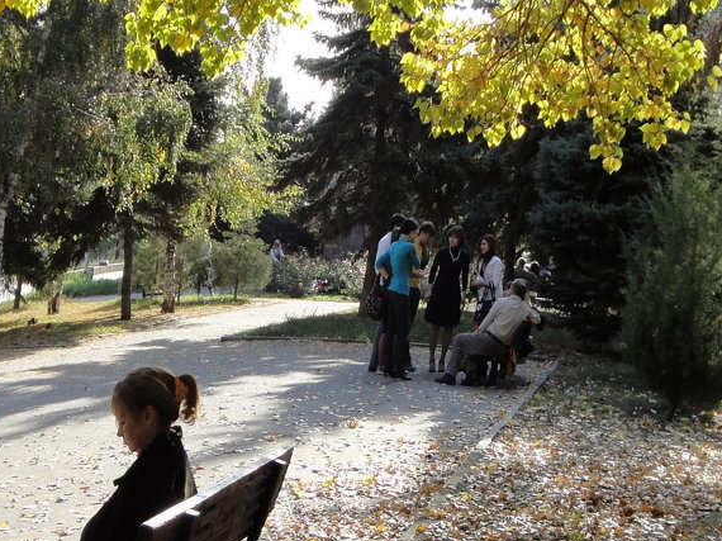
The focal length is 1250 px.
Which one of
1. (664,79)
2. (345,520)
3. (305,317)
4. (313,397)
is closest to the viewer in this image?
(345,520)

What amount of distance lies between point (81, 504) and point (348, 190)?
63.9 feet

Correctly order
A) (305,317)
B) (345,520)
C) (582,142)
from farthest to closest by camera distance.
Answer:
(305,317) → (582,142) → (345,520)

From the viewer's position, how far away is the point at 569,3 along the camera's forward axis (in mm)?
11909

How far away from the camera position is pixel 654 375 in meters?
15.5

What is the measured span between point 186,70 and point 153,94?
492 cm

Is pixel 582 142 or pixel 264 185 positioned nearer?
pixel 582 142

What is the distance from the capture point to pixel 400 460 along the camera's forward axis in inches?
444

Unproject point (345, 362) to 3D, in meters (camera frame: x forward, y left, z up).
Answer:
(19.34, 0.25, -1.43)

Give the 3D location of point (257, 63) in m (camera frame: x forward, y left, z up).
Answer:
(27.34, 2.24, 4.45)

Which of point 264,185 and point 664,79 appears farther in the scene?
point 264,185

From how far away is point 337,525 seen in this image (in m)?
8.95

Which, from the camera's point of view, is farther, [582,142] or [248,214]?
[248,214]

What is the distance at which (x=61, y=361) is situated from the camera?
67.4 feet

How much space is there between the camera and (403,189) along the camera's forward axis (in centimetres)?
2801

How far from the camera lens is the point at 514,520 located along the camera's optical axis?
30.4ft

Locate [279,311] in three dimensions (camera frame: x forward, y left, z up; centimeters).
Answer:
(3500, 229, -114)

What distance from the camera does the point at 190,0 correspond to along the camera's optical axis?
9.41 m

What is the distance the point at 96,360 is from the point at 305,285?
94.7ft

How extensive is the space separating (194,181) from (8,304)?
18795 millimetres

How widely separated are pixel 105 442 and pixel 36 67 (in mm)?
13222

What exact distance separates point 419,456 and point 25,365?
10.6 metres

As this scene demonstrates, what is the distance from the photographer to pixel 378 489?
10.1 m
